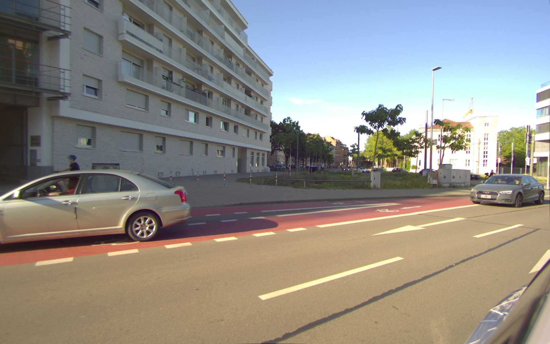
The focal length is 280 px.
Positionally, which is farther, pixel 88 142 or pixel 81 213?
pixel 88 142

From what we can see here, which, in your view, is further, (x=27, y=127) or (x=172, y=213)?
(x=27, y=127)

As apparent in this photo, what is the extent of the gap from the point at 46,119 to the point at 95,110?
273 centimetres

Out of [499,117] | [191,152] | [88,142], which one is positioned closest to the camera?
[88,142]

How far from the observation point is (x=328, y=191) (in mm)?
16426

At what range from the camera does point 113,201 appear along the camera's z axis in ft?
18.8

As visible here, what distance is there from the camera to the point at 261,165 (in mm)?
50378

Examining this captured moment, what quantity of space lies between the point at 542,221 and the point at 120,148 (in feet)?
76.3

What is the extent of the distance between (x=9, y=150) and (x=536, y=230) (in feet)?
81.1

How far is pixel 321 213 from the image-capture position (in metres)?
9.77

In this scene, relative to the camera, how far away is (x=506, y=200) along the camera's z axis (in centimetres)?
1214

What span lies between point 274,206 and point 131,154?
1533 centimetres

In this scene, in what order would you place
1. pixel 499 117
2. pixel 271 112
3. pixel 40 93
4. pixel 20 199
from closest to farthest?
pixel 20 199
pixel 40 93
pixel 271 112
pixel 499 117

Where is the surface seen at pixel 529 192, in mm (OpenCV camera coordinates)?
(11449, 1015, 12607)

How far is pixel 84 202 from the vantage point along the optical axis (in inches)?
217

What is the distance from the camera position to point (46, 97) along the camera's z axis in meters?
16.1

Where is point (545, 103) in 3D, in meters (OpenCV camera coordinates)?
(63.33, -14.58, 65.65)

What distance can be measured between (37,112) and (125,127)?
5.63m

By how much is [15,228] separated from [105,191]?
1514mm

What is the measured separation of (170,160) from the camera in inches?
1039

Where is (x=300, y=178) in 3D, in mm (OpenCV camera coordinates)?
(2162, 712, 21400)

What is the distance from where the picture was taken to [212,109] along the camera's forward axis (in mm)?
31312

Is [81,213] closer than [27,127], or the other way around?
[81,213]
